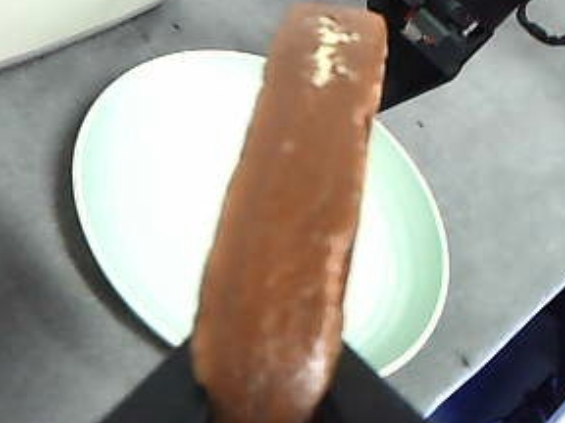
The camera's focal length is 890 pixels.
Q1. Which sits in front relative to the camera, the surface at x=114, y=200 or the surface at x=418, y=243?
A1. The surface at x=114, y=200 is closer.

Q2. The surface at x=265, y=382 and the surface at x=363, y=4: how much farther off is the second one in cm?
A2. Roughly 51.2 centimeters farther from the camera.

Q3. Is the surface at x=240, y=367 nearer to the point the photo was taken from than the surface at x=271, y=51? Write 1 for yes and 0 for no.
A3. 1

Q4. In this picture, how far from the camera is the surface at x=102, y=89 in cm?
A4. That's 47.1 centimeters.

